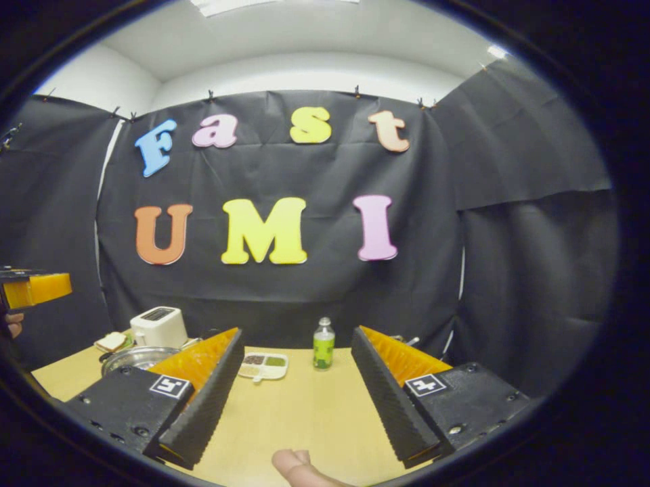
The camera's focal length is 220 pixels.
foreground pick, pixel 386,391 vs pixel 256,294 ... Pixel 386,391
pixel 225,268 camera depth ... 0.834 metres
estimated depth of pixel 257,139 ... 0.905 metres
pixel 187,249 depth from viewpoint ... 0.804 metres
pixel 114,205 z distance from camera ... 0.663 metres
pixel 170,206 z distance from camera ... 0.788 metres
